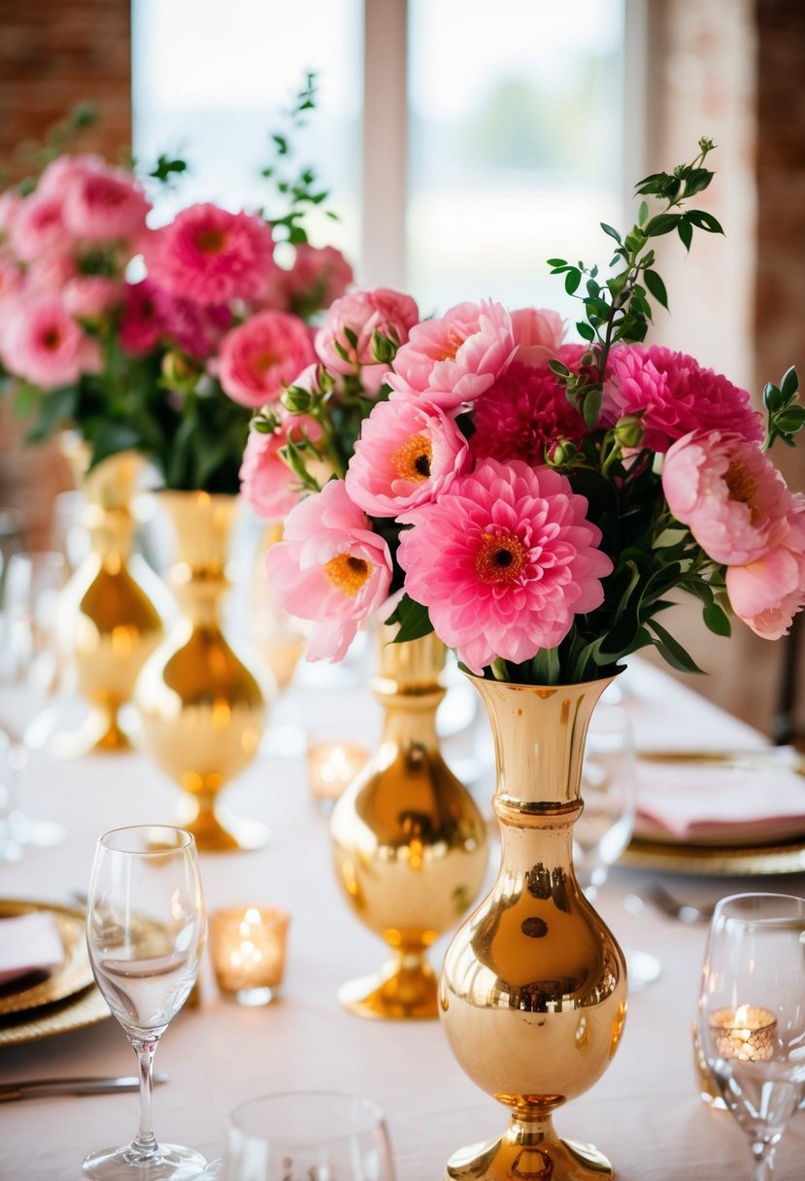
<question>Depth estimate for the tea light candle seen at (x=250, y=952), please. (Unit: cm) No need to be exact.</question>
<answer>156</answer>
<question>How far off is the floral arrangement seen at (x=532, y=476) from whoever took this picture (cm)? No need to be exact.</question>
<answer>122</answer>
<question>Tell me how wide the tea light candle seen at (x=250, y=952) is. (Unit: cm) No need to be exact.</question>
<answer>6</answer>
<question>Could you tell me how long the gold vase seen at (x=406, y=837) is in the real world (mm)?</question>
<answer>278</answer>
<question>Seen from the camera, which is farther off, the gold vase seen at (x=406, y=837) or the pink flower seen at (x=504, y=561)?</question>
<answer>gold vase</answer>
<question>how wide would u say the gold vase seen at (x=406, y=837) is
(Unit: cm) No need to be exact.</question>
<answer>11</answer>
